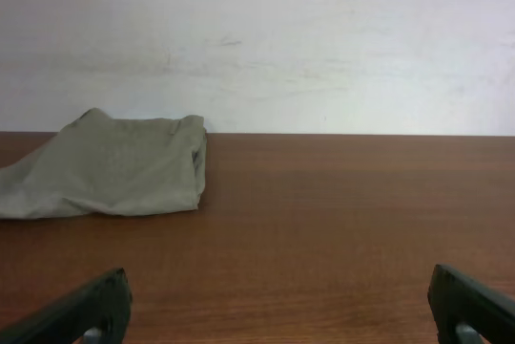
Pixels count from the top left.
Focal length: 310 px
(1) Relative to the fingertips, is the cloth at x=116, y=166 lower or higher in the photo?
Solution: The cloth at x=116, y=166 is higher in the photo.
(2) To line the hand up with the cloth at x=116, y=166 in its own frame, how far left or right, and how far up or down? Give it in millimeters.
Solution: The gripper should go 249 mm left and 125 mm down.
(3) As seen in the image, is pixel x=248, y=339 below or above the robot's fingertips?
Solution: Pixel x=248, y=339 appears below the robot's fingertips in the image.
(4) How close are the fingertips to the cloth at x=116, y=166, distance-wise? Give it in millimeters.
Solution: About 447 mm straight-line.
